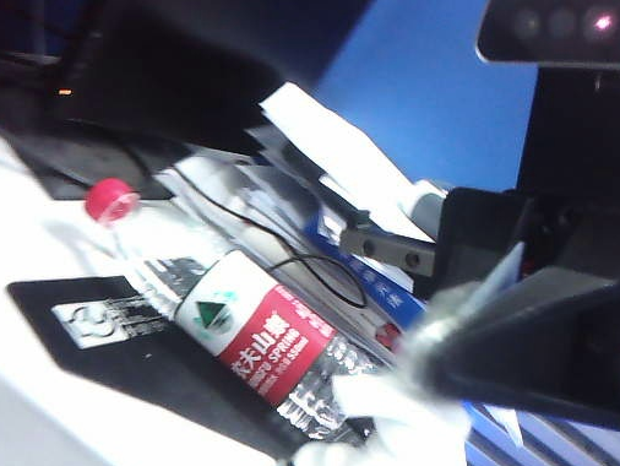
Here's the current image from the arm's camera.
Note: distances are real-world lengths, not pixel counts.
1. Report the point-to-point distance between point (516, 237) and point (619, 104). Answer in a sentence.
Point (619, 104) lies at a distance from point (516, 237) of about 5.2 cm.
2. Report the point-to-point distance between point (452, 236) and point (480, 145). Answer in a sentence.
Point (480, 145) lies at a distance from point (452, 236) of about 54.6 cm.
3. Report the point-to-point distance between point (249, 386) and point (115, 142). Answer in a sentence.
Point (115, 142) lies at a distance from point (249, 386) of about 28.5 cm.
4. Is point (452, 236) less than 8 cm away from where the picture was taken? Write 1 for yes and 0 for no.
0
